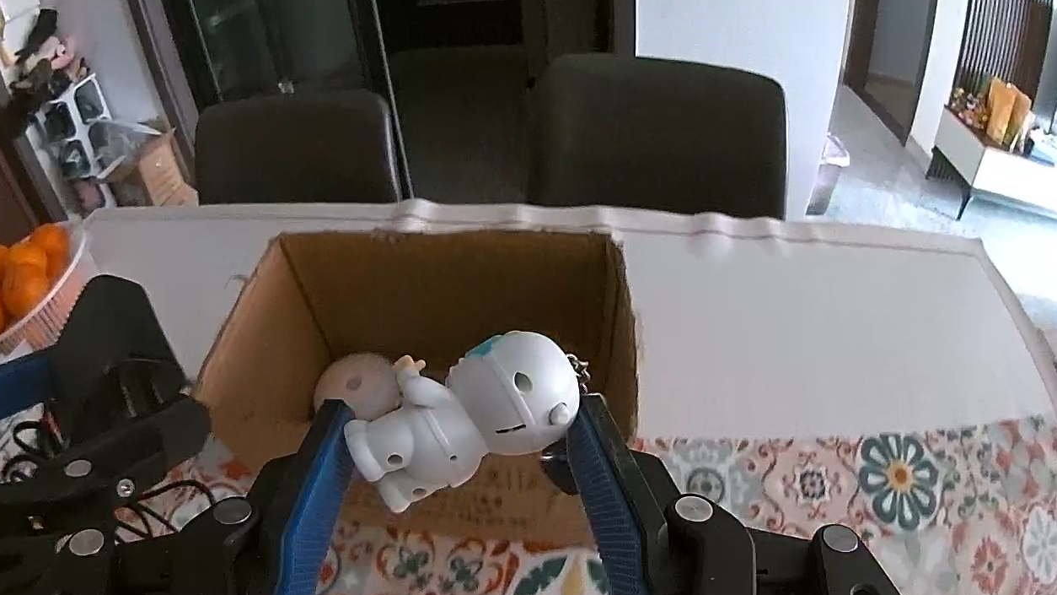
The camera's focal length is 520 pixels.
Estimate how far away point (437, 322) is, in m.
0.39
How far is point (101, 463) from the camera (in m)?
0.10
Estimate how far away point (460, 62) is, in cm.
305.4
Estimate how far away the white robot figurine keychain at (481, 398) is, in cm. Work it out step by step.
Physical size ~ 4.9 cm
Opposite edges: (352, 456), (568, 360)
Size in the image = sqrt((568 - 352)**2 + (456 - 360)**2) = 236 px
Depth = focal length * physical size / size in the image = 520 * 4.9 / 236 = 10.8 cm
